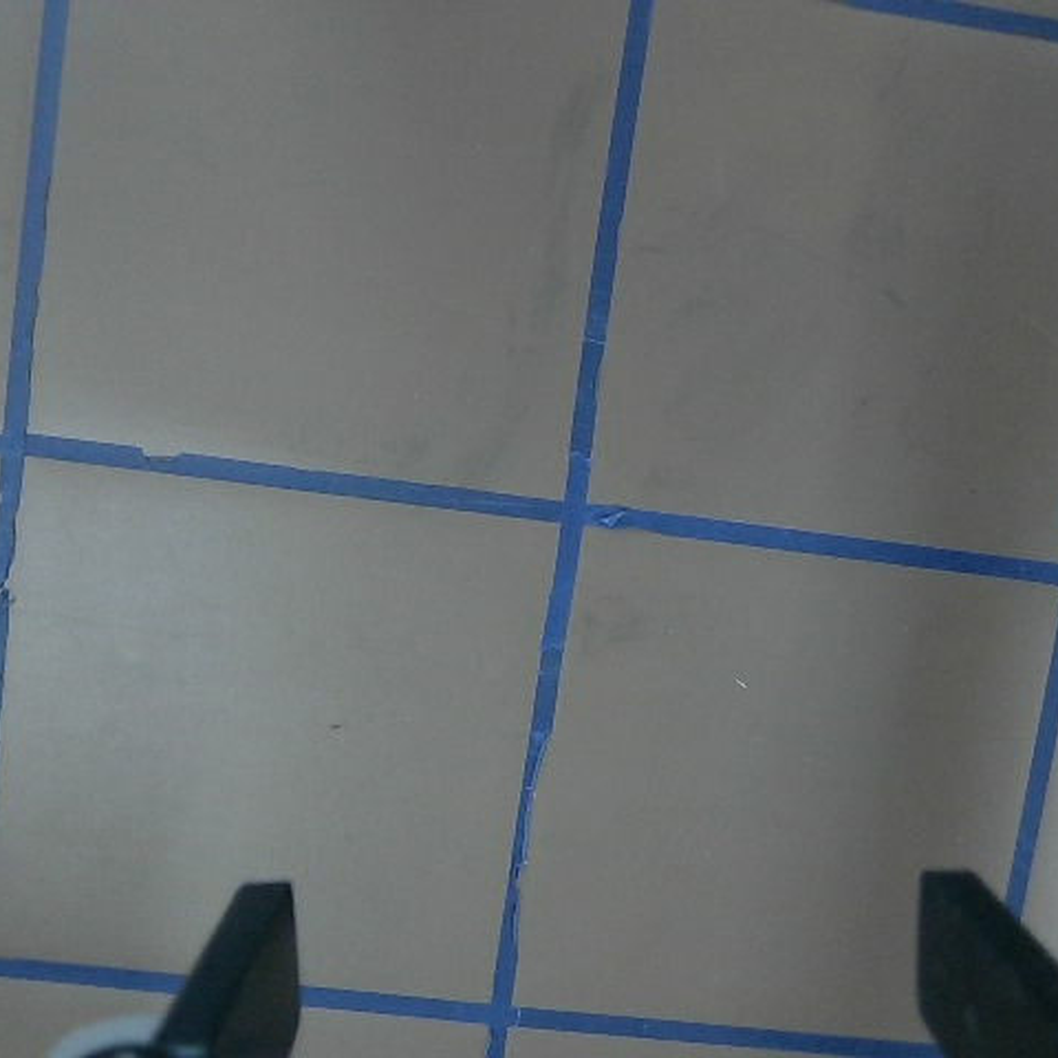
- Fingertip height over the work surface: 29.7 centimetres
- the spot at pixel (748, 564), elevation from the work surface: 0.0 centimetres
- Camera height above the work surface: 45.1 centimetres
